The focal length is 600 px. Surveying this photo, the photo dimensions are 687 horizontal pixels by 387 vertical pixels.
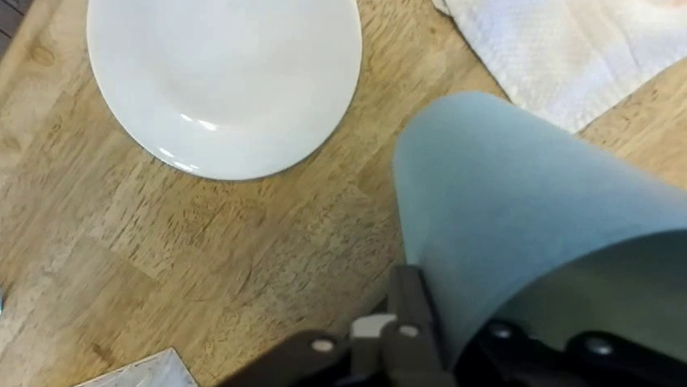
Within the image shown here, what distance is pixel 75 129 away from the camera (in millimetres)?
416

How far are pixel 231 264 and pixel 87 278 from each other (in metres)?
0.114

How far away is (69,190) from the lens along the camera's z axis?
0.430 metres

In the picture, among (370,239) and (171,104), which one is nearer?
(171,104)

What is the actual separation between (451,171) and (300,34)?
241 mm

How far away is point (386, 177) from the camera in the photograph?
0.430 metres

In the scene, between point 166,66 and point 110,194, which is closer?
point 166,66

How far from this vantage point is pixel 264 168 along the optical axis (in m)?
0.412

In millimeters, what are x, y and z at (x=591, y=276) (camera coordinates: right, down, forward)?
(78, 26, 192)

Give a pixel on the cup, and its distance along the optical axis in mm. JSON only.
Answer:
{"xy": [549, 180], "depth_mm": 143}

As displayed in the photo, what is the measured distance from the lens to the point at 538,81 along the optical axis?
1.341ft

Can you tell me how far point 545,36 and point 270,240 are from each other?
0.233 metres

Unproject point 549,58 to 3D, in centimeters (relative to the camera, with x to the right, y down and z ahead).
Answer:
(13.3, -8.7, 40.4)

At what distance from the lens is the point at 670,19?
39.7cm

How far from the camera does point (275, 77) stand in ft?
1.321

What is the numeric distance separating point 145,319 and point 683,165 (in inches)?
16.25

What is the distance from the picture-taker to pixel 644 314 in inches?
6.87

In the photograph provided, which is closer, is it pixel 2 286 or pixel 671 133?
pixel 671 133
